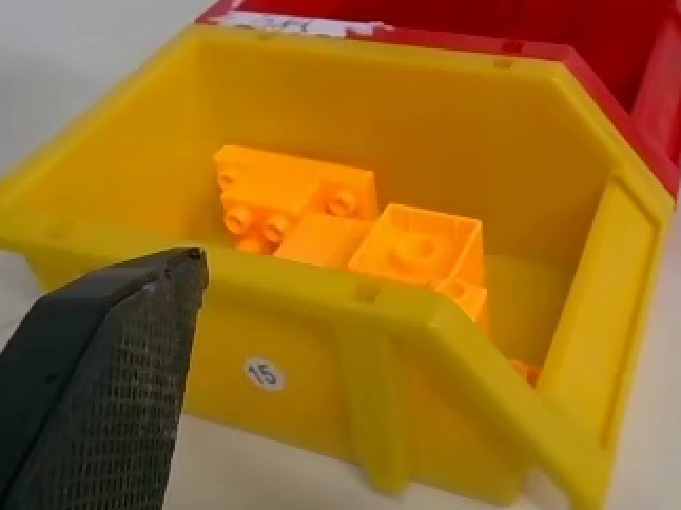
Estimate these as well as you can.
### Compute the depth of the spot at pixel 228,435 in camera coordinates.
Approx. 255 mm.

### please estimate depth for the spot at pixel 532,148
Approx. 262 mm.

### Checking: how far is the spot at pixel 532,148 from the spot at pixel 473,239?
Approx. 43 mm.

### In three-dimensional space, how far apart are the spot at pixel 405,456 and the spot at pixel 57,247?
Approx. 104 mm.

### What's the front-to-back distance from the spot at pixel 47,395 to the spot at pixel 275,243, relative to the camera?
Approx. 210 mm.

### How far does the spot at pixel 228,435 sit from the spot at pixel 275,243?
Approx. 63 mm.

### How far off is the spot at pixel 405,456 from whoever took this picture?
Approx. 219 mm.

